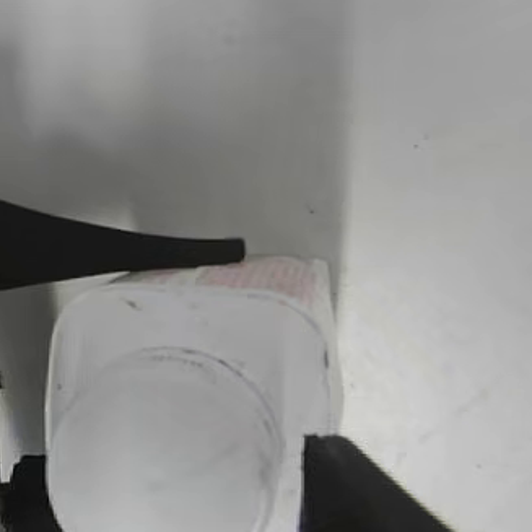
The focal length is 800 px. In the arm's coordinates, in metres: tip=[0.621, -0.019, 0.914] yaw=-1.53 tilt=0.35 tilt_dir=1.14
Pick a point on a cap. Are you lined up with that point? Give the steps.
Cap: at (166, 466)
Where the gripper would land: (146, 491)
Offset right in the image ≈ 0.003 m
Offset up in the image ≈ 0.004 m
Image right, in the arm's axes = (cos(yaw), sin(yaw)) = (cos(-1.53), sin(-1.53)) = (0.041, -0.999)
Image up, in the arm's axes = (-sin(yaw), cos(yaw)) = (0.999, 0.041)
Move = offset right * image right + offset up * image up = 0.003 * (0.041, -0.999) + 0.004 * (0.999, 0.041) = (0.004, -0.003) m
New position = tip + move = (0.621, -0.019) + (0.004, -0.003) = (0.625, -0.022) m
Length of the move = sqrt(0.004^2 + (-0.003)^2) = 0.005 m
Lined up (within 0.02 m)? 0.005 < 0.02, so yes
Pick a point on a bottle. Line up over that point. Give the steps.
Bottle: at (187, 344)
Where the gripper would land: (146, 491)
Offset right in the image ≈ 0.001 m
Offset up in the image ≈ 0.018 m
Image right, in the arm's axes = (cos(yaw), sin(yaw)) = (cos(-1.53), sin(-1.53)) = (0.041, -0.999)
Image up, in the arm's axes = (-sin(yaw), cos(yaw)) = (0.999, 0.041)
Move = offset right * image right + offset up * image up = 0.001 * (0.041, -0.999) + 0.018 * (0.999, 0.041) = (0.018, 0.000) m
New position = tip + move = (0.621, -0.019) + (0.018, 0.000) = (0.639, -0.019) m
Length of the move = sqrt(0.018^2 + 0.000^2) = 0.018 m
Lined up before the move (within 0.02 m)? 0.018 < 0.02, so yes
